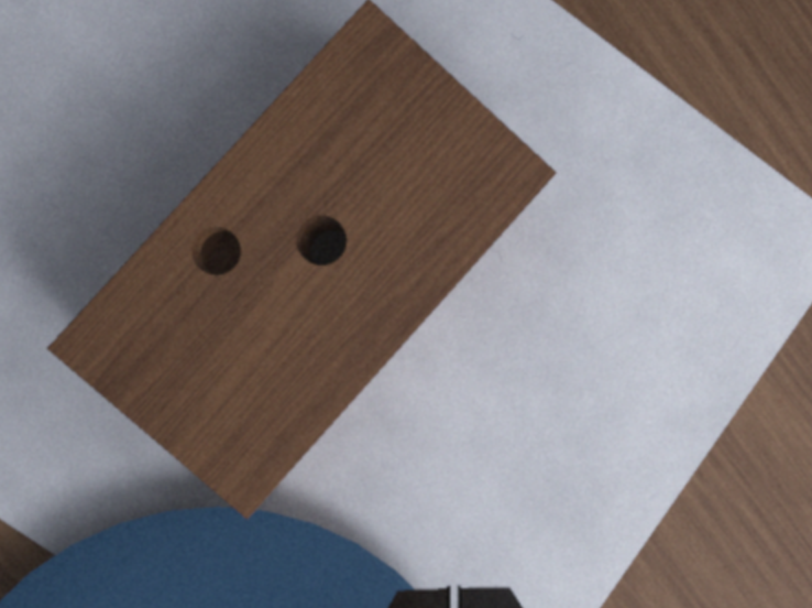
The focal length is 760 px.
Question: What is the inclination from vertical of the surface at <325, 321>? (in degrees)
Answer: 90°

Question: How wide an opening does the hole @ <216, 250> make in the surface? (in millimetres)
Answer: 19 mm

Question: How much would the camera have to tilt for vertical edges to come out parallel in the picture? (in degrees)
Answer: 88°

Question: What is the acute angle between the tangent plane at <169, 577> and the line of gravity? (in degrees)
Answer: 81°

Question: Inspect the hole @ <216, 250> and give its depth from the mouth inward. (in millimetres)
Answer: 14 mm

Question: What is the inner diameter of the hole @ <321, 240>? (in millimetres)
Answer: 20 mm

